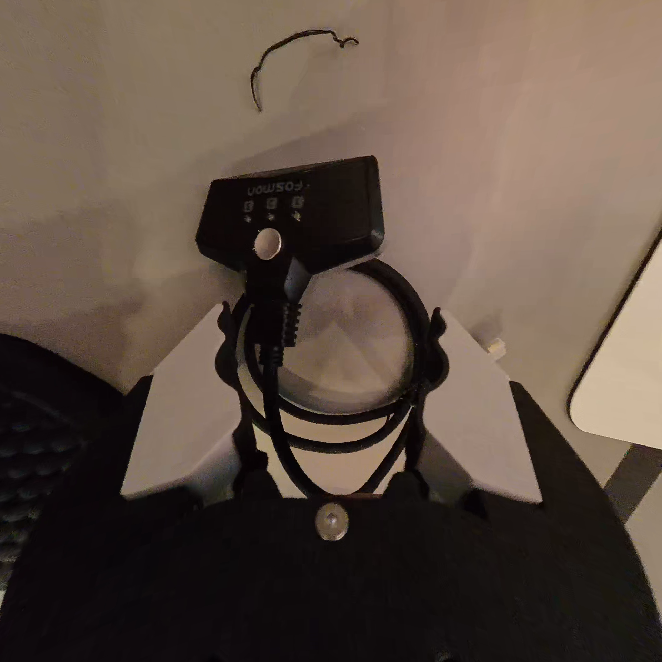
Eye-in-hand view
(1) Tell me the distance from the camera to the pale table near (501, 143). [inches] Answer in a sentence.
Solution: The camera is separated from the pale table near (501, 143) by 6.4 inches.
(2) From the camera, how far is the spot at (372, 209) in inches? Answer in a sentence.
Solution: The estimated depth of the spot at (372, 209) from the camera is 4.4 inches.
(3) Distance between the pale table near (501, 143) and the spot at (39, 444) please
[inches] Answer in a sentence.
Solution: Measured point to point, the pale table near (501, 143) and the spot at (39, 444) are 12.8 inches apart.
